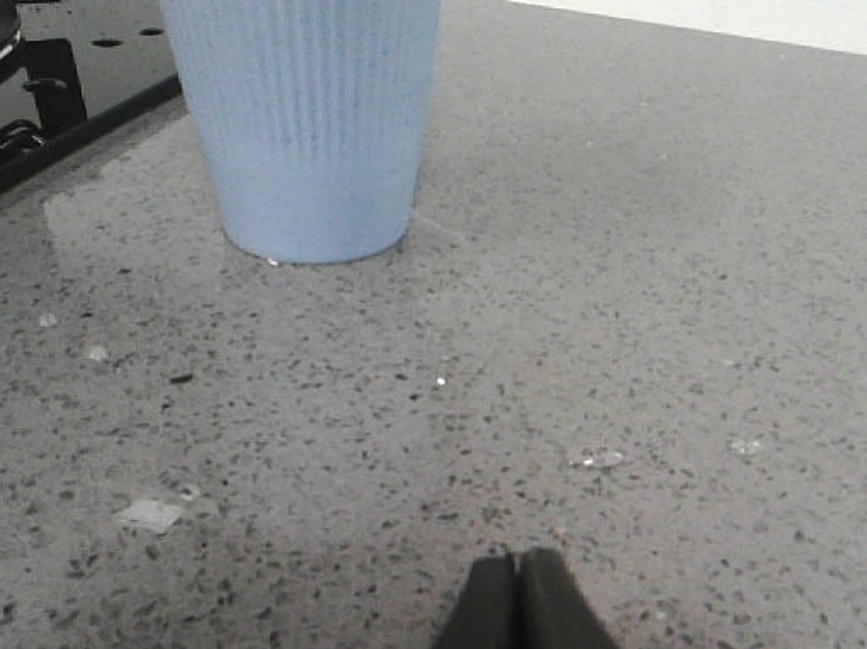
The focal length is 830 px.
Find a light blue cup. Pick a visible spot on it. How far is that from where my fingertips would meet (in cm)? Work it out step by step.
Where the fingertips would meet: pixel (526, 616), depth ≈ 11.7 cm
Light blue cup: pixel (305, 92), depth ≈ 20.3 cm
Forward = object depth - fingertip depth = 20.3 - 11.7 = 8.6 cm
Right of the fingertips ≈ -5.3 cm
Down from the fingertips ≈ -10.4 cm
Straight-line distance = √(forward² + right² + down²) = √(8.6² + (-5.3)² + (-10.4)²) = 14.5 cm
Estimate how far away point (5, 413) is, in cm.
18.0
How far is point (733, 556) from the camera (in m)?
0.168
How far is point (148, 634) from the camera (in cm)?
14.1
